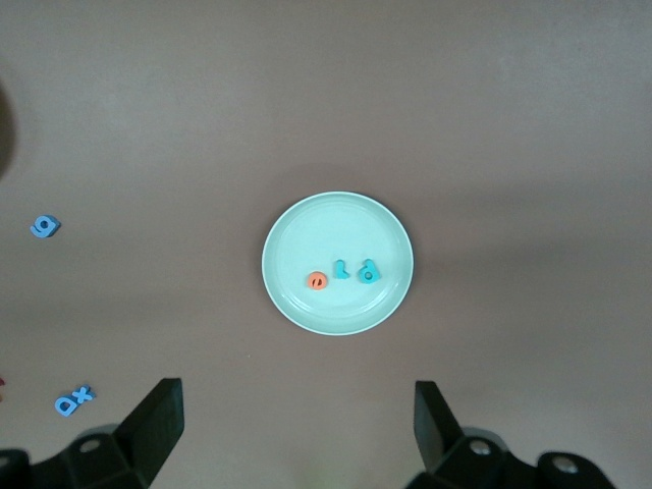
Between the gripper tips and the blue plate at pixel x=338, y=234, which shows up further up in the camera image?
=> the blue plate at pixel x=338, y=234
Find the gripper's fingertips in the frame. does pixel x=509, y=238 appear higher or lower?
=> higher
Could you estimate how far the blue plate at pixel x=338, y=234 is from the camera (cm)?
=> 52.7 cm
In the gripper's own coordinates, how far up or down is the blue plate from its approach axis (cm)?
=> 3.2 cm up
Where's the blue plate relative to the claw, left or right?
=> right
